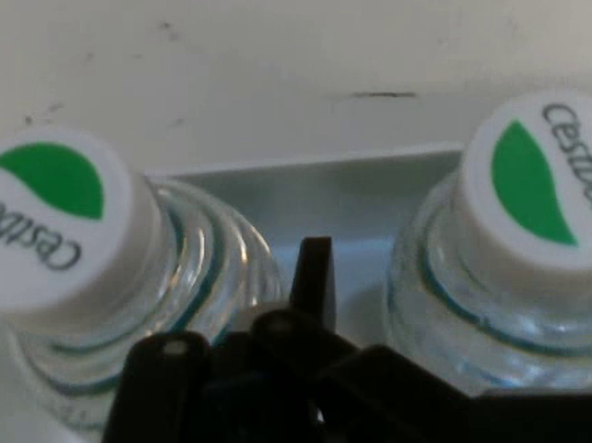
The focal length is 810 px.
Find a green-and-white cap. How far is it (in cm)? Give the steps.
Location: (557, 205)
Edge pixels: (558, 91), (558, 297)
Size in pixels = 297 − 91 = 206 px
True size ≈ 3.4 cm
Depth = focal length × true size / size in pixels = 810 × 3.4 / 206 = 13.4 cm
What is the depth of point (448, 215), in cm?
15.7
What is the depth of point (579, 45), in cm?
35.9
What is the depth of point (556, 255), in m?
0.123
